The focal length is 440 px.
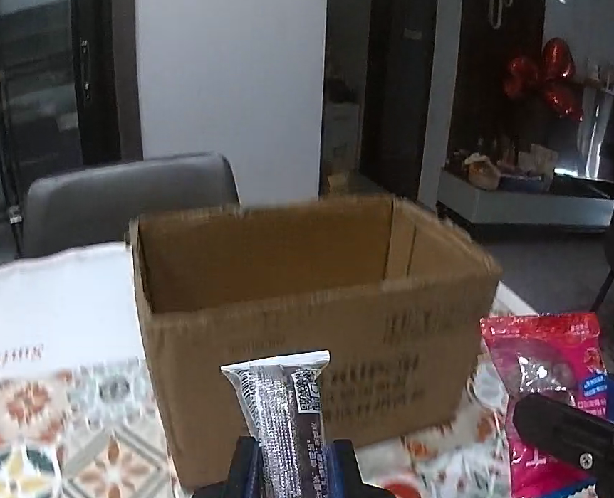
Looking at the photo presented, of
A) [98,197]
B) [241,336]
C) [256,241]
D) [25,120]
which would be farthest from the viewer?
[25,120]

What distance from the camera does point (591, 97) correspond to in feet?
8.63

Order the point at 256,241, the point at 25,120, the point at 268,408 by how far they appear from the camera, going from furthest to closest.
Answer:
the point at 25,120
the point at 256,241
the point at 268,408

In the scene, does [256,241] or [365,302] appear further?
[256,241]

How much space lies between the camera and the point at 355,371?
268mm

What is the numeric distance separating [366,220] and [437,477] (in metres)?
0.23

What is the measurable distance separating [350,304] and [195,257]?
0.534ft

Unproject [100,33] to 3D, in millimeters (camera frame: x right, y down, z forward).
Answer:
(-641, -738, 1189)

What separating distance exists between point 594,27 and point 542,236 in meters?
1.70

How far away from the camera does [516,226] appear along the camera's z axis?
2.48 m

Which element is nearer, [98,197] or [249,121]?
[98,197]

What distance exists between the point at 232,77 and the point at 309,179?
45.9cm

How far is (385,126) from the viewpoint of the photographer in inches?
133.64

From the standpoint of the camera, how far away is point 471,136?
256.0cm

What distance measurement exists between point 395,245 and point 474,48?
2.43m

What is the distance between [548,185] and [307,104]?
5.951ft

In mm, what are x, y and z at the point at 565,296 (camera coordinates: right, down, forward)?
(1402, 190, 2072)

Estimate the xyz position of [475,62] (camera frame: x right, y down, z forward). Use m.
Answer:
(0.994, -1.165, 2.344)

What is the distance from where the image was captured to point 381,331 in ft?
0.85

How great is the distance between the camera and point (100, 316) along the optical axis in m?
0.47

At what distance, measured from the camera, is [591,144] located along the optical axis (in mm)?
2831

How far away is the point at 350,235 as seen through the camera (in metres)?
0.40

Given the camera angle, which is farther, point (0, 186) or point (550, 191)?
point (550, 191)
